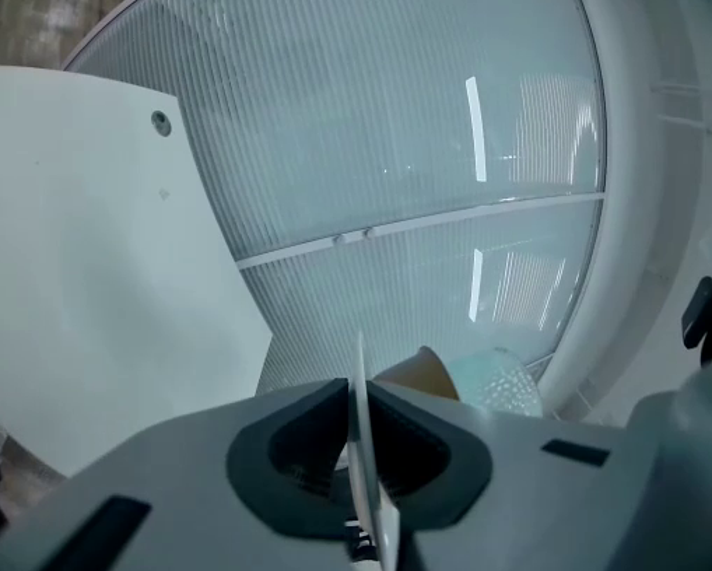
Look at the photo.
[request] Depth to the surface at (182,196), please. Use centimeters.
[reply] 38.3 cm
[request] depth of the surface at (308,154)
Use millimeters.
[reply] 543 mm
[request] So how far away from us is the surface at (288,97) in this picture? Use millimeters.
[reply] 452 mm
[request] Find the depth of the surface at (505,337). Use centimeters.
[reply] 104.3 cm
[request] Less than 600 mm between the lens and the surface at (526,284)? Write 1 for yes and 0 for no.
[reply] 0
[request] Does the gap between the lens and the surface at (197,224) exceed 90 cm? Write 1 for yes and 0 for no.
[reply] 0
